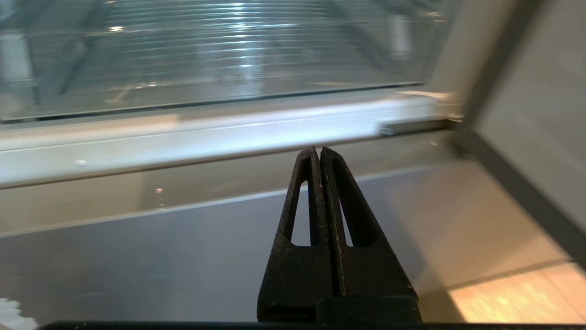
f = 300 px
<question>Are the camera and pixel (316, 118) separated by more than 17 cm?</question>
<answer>Yes.</answer>
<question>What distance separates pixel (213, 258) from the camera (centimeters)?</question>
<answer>Approximately 36.0 cm.</answer>
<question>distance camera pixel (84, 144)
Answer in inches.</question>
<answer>Approximately 11.8 in.</answer>
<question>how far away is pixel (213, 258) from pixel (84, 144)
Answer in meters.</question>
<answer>Approximately 0.189 m.</answer>
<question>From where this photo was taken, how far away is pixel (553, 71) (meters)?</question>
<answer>Approximately 0.215 m.</answer>
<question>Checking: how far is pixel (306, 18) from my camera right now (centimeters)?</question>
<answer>Approximately 29.9 cm.</answer>
